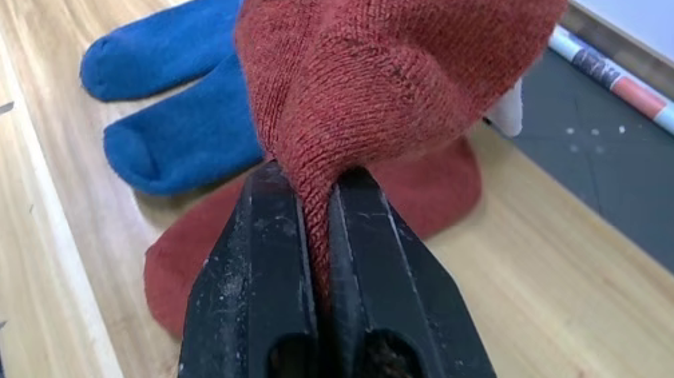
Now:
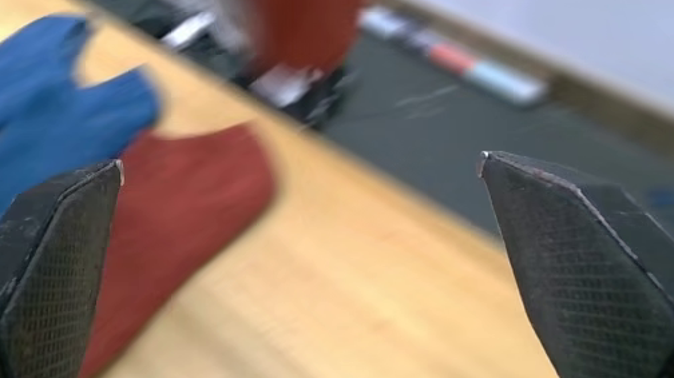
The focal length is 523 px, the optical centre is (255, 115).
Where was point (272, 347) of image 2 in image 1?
hidden
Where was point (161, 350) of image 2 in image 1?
hidden
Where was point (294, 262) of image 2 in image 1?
[483, 278]
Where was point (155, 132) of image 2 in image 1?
hidden
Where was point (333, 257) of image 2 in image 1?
[527, 285]
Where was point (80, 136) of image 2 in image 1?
hidden
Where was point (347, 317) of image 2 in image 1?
[533, 351]
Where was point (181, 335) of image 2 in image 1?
hidden
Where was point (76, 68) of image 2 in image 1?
hidden
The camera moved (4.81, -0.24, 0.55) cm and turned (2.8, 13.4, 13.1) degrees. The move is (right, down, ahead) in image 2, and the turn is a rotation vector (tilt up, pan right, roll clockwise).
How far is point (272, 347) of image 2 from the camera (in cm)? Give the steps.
Same point in image 1: hidden, so can't triangulate
Estimated depth ≈ 24.3 cm
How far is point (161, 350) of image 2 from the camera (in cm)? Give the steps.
Same point in image 1: hidden, so can't triangulate
Estimated depth ≈ 24.6 cm
